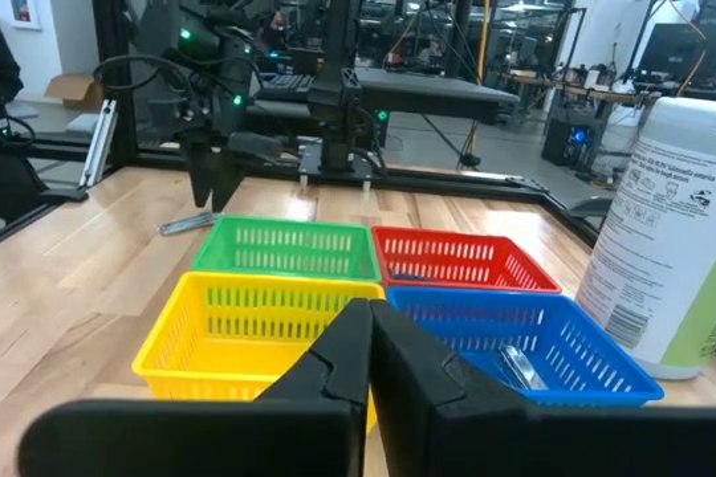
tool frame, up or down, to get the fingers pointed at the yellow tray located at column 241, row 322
Down.
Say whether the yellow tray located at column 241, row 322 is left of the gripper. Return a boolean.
True
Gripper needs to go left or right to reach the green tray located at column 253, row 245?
Left.
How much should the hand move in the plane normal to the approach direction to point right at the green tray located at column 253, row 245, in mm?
Left: 94 mm and down: 103 mm.
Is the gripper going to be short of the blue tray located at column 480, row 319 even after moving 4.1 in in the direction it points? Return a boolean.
True
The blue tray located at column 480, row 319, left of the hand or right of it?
Right.
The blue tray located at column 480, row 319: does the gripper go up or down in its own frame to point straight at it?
Down.
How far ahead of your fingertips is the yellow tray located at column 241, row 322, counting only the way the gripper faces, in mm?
About 200 mm.
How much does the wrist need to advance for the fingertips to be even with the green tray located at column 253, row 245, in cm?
About 31.5 cm.
